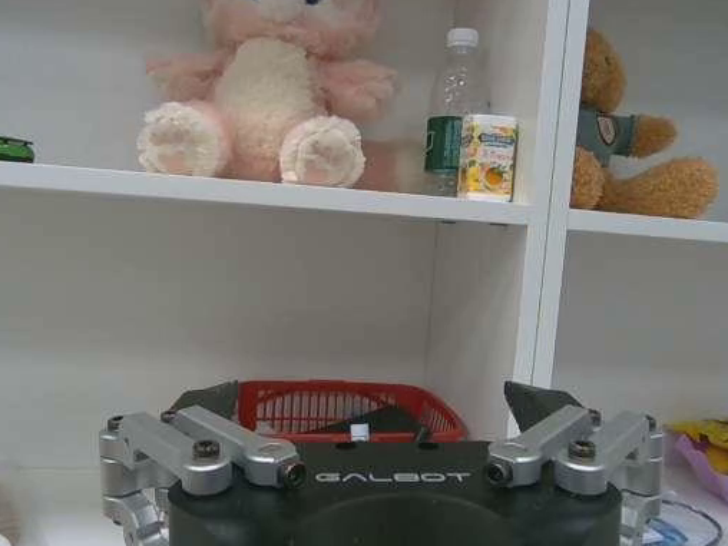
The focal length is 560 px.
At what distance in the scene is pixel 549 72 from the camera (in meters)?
0.49

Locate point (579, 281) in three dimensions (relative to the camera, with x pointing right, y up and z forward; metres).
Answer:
(0.294, -0.012, 0.775)

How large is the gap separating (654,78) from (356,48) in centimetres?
44.1

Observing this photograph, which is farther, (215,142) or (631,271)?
(631,271)

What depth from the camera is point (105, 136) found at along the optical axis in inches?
24.91

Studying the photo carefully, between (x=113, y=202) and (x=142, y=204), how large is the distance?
32 millimetres

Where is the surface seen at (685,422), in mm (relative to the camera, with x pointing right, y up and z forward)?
(462, -214, 820)

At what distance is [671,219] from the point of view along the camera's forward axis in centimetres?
52.4

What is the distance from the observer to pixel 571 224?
50.6 cm

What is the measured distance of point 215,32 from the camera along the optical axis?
58.0 centimetres

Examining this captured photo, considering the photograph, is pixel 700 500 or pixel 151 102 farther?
pixel 700 500

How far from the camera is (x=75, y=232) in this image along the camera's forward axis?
2.093 feet

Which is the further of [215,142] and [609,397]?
[609,397]

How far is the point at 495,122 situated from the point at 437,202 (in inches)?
4.05

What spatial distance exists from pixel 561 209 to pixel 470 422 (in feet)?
0.79

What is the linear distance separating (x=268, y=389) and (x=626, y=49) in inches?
25.59

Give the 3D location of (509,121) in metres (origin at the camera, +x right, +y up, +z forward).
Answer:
(0.133, 0.139, 0.514)

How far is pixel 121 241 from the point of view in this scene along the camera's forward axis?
2.130ft

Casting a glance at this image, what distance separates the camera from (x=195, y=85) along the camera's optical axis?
55.2cm

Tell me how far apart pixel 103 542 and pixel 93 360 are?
0.701 ft

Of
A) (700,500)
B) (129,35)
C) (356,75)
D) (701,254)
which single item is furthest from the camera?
(701,254)

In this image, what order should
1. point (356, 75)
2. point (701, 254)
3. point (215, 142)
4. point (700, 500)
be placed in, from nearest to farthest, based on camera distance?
point (215, 142)
point (356, 75)
point (700, 500)
point (701, 254)

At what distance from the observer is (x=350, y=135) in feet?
1.54
